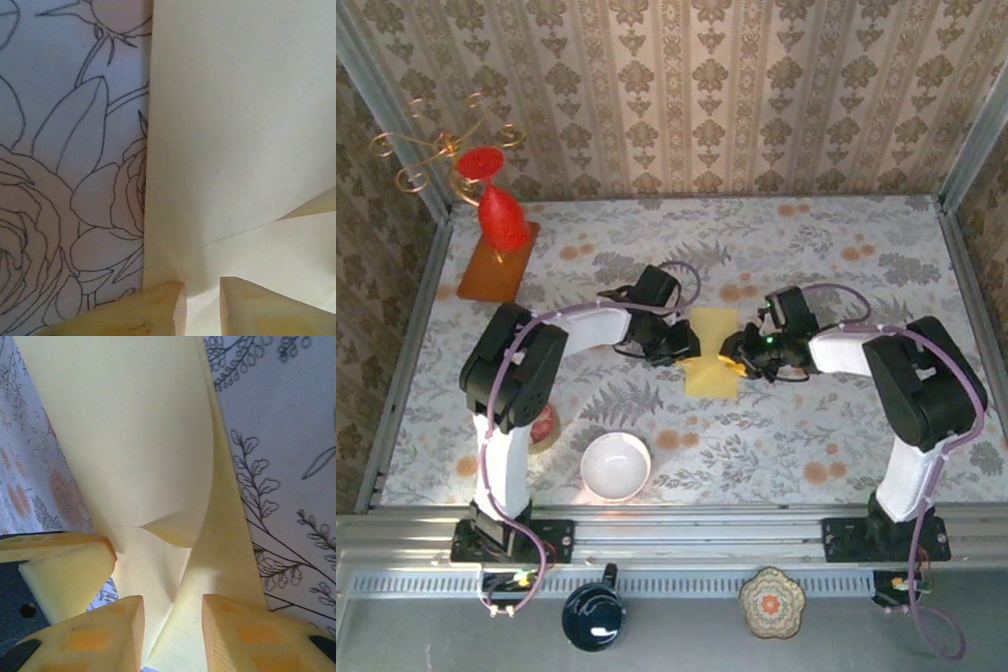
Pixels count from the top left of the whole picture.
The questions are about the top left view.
State the lateral offset of the paper at <282, 86> with respect to the gripper tips. (in centimeters)
=> right 2.1 centimetres
How much do I need to move up or down, in my own frame, to center the gripper on the paper at <282, 86>, in centimeters?
=> up 5.1 centimetres
How far does the TCP still need to travel forward to reach the level of the paper at <282, 86>, in centimeters?
=> approximately 2.1 centimetres
